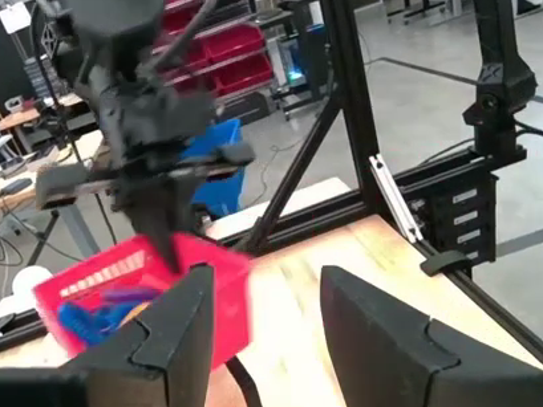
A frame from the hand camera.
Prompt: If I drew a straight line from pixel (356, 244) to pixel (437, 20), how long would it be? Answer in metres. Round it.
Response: 5.5 meters

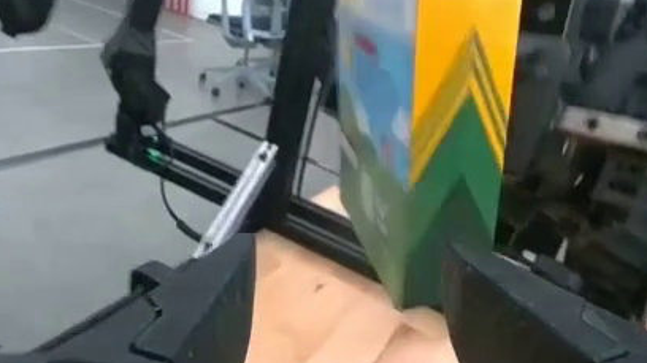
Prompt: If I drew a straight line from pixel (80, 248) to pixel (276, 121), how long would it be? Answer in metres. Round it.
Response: 1.5 meters

